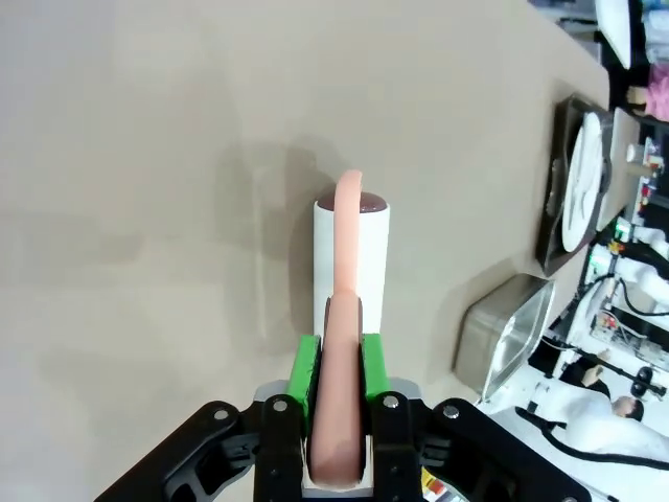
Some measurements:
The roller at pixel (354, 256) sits 7.0 in from the camera.
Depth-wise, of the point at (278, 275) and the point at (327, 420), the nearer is the point at (327, 420).
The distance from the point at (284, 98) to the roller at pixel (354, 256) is 3.8 in.
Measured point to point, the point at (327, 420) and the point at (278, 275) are 5.1 in apart.
